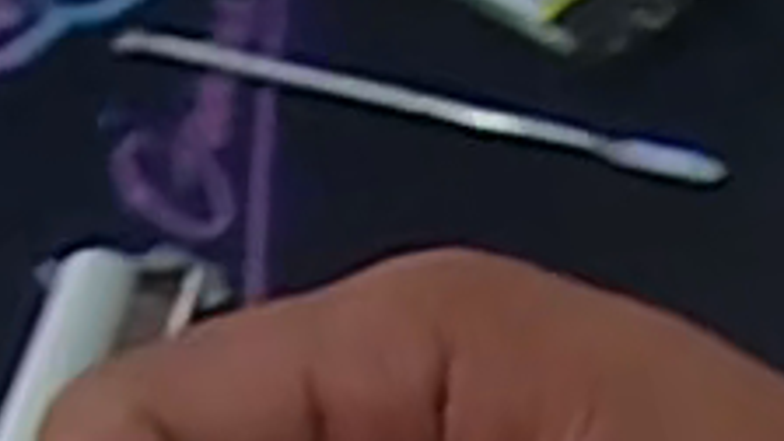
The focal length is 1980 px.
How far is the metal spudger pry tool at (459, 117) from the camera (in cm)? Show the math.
Opposite edges: (115, 36), (727, 175)
Actual size across the line of sight ≈ 14.7 cm
Size in pixels = √((727 − 115)² + (175 − 36)²) = 628 px
Depth = focal length × actual size / size in pixels = 1980 × 14.7 / 628 = 46.3 cm
